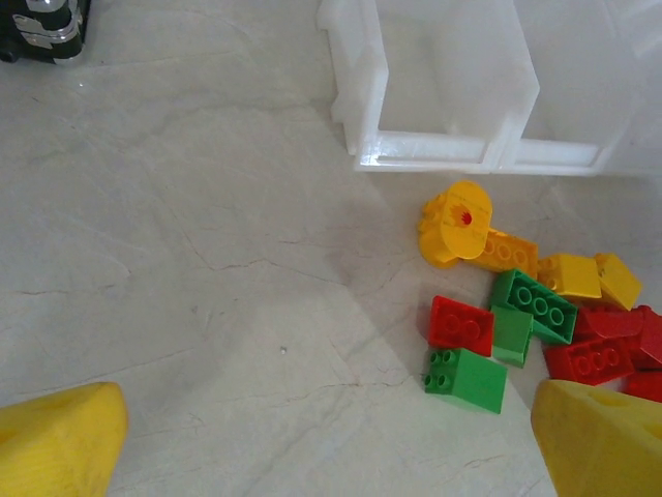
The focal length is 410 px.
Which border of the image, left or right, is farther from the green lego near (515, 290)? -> left
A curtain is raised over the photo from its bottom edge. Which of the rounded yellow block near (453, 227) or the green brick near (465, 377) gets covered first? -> the green brick
